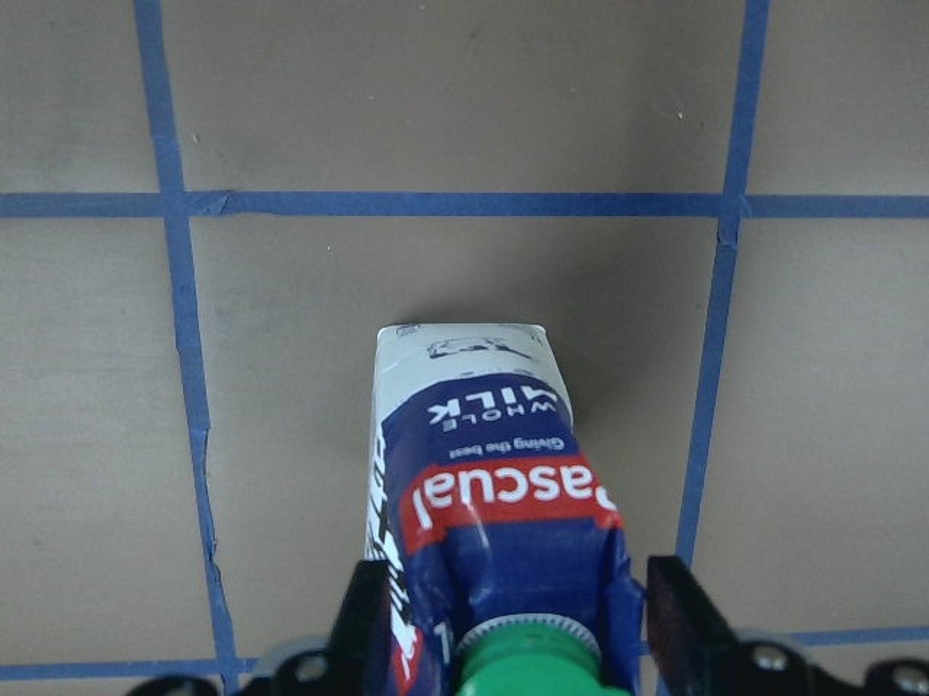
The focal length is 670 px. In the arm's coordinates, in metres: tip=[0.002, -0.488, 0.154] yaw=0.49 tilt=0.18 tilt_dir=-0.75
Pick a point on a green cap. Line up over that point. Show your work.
Green cap: at (520, 659)
Where the gripper would land: (473, 384)
Gap right in the picture ≈ -0.004 m
Gap up in the picture ≈ 0.008 m, after correcting for the viewing angle (in raw pixels, the point is below the landing spot)
Picture right, in the arm's axes = (cos(yaw), sin(yaw)) = (cos(0.49), sin(0.49)) = (0.882, 0.471)
Picture up, in the arm's axes = (-sin(yaw), cos(yaw)) = (-0.471, 0.882)
Move = gap right · picture right + gap up · picture up = -0.004 · (0.882, 0.471) + 0.008 · (-0.471, 0.882) = (-0.007, 0.005) m
New position = tip + move = (0.002, -0.488) + (-0.007, 0.005) = (-0.005, -0.483) m
Distance to move = √((-0.007)² + 0.005²) = 0.009 m
Lined up before the move (within 0.02 m)? 0.009 < 0.02, so yes
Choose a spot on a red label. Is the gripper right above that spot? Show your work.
Red label: at (533, 489)
Where the gripper would land: (473, 384)
Gap right in the picture ≈ 0.003 m
Gap up in the picture ≈ 0.030 m, after correcting for the viewing angle (in raw pixels, the point is below the landing spot)
Picture right, in the arm's axes = (cos(yaw), sin(yaw)) = (cos(0.49), sin(0.49)) = (0.882, 0.471)
Picture up, in the arm's axes = (-sin(yaw), cos(yaw)) = (-0.471, 0.882)
Move = gap right · picture right + gap up · picture up = 0.003 · (0.882, 0.471) + 0.030 · (-0.471, 0.882) = (-0.011, 0.028) m
New position = tip + move = (0.002, -0.488) + (-0.011, 0.028) = (-0.009, -0.460) m
Distance to move = √((-0.011)² + 0.028²) = 0.030 m
Lined up (within 0.02 m)? 0.030 ≥ 0.02, so no
